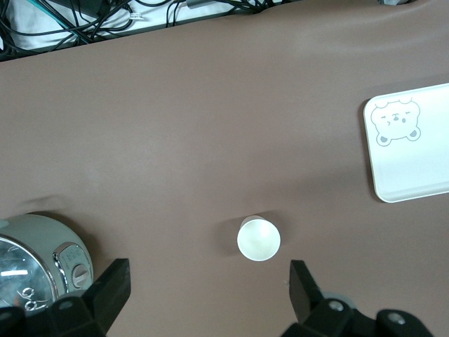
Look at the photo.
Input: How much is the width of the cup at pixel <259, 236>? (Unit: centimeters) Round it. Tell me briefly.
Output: For the cup at pixel <259, 236>, the width is 8 cm.
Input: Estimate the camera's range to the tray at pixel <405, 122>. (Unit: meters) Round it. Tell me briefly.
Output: Along the camera's viewing axis, the tray at pixel <405, 122> is 0.56 m out.
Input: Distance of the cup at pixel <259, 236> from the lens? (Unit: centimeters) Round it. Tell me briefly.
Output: From the lens, the cup at pixel <259, 236> is about 49 cm away.
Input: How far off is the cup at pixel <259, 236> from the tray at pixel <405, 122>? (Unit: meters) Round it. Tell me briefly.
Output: The tray at pixel <405, 122> and the cup at pixel <259, 236> are 0.39 m apart.
